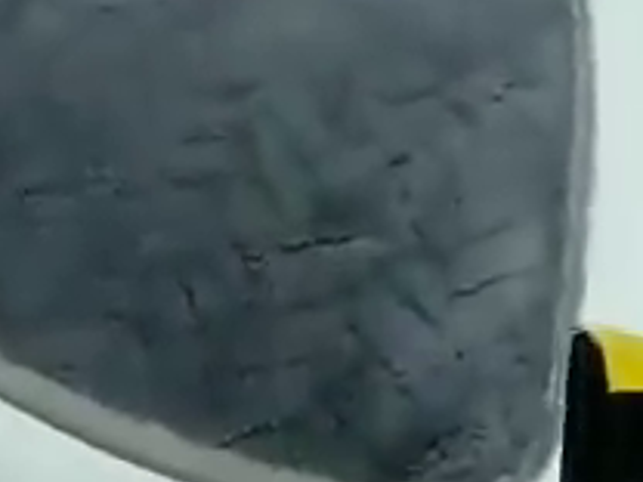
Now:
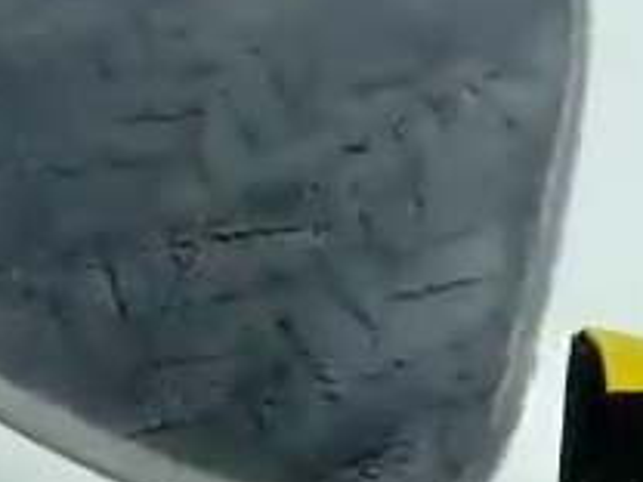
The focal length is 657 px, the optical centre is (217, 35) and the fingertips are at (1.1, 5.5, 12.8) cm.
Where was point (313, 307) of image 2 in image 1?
[379, 309]
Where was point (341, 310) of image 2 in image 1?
[404, 310]
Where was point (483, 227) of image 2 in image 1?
[520, 222]
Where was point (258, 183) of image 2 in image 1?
[314, 195]
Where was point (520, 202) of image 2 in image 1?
[550, 198]
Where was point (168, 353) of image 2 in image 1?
[249, 363]
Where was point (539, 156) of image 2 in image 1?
[560, 154]
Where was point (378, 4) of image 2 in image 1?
[398, 20]
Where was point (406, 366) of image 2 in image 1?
[467, 356]
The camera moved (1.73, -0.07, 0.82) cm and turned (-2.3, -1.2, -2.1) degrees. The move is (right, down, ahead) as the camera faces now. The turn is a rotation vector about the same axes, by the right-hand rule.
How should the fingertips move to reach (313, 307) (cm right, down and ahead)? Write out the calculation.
Match in image 1: (379, 309)
Lens distortion: too large to triangulate
Depth ≈ 14.3 cm
Right of the camera ≈ 2.2 cm
Down from the camera ≈ 6.4 cm
From the fingertips = (right, down, depth) − fingertips = (2.2, 6.4, 14.3) − (1.1, 5.5, 12.8) = (1.1, 0.9, 1.5) cm
Between the fingers? no
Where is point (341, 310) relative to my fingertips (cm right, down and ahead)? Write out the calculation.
Match in image 1: (404, 310)
Lens distortion: too large to triangulate
Depth ≈ 14.3 cm
Right of the camera ≈ 2.9 cm
Down from the camera ≈ 6.5 cm
From the fingertips = (right, down, depth) − fingertips = (2.9, 6.5, 14.3) − (1.1, 5.5, 12.8) = (1.8, 1.0, 1.5) cm
Between the fingers? no
